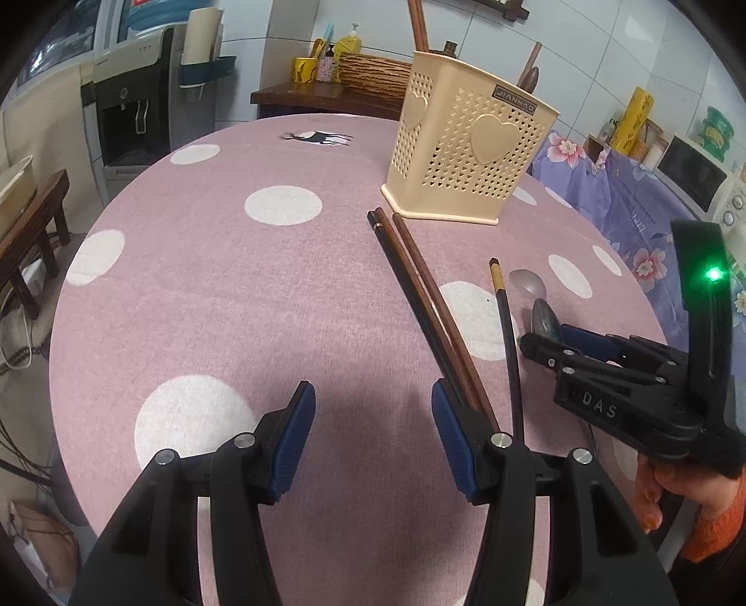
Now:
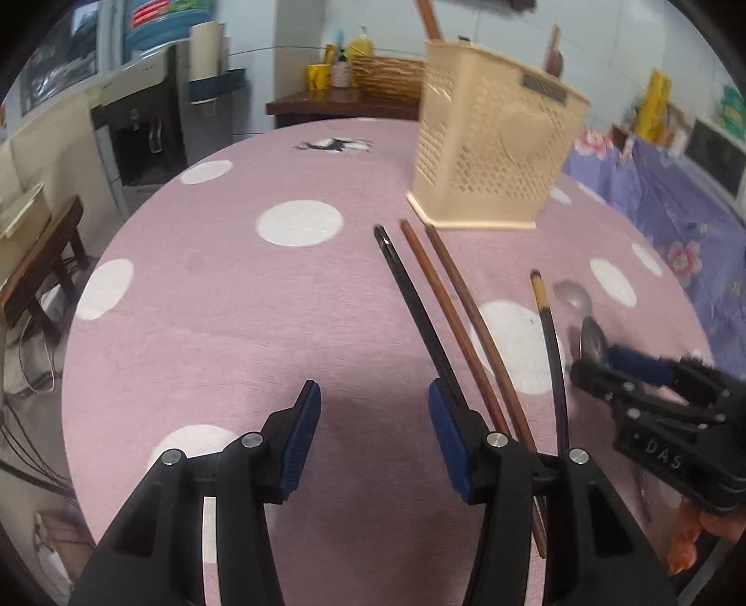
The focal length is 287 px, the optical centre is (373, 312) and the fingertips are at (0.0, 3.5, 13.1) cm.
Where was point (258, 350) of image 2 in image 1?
[246, 310]
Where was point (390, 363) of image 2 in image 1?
[362, 325]
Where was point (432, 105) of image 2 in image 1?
[410, 107]
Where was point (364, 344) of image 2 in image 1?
[340, 308]
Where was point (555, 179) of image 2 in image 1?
[521, 182]
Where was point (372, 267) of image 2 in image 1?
[347, 246]
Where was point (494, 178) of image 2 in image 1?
[462, 177]
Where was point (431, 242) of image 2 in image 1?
[400, 229]
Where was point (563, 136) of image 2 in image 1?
[529, 144]
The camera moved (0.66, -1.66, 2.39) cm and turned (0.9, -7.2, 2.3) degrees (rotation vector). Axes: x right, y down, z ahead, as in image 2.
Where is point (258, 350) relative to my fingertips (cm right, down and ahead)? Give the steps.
Match in image 1: (246, 310)
Lens distortion: too large to triangulate
Depth by eye: about 14.6 cm
Right of the camera: about -6.3 cm
Down from the camera: about 2.0 cm
Offset = (right, down, depth) - fingertips = (-6.3, 2.0, 14.6) - (0.0, 3.5, 13.1) = (-6.3, -1.5, 1.5) cm
Would closing now pinch that exact spot? no
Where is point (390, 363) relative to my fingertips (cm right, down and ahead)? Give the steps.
Match in image 1: (362, 325)
Lens distortion: small
With the camera's turn undone = (362, 325) rotated by (-0.9, 7.2, -2.3) degrees = (399, 329)
Disparity in y = 329 - 363 = -34 px
Pixels from centre = 329 - 312 = 17 px
Depth = (focal length * move down - pixels from centre * move ahead) / disparity = (287 * (-1.66) - 17 * 2.39) / (-34) = (-476.42 - 40.63) / (-34) = -517.05 / (-34) = 15.2 cm
Right of the camera = (x - centre x) * depth / focal length = (390 - 373) * 15.2 / 287 = 0.9 cm
Down from the camera = (y - centre y) * depth / focal length = (363 - 312) * 15.2 / 287 = 2.7 cm
Offset = (right, down, depth) - fingertips = (0.9, 2.7, 15.2) - (0.0, 3.5, 13.1) = (0.9, -0.8, 2.1) cm
Would closing now pinch that exact spot? no
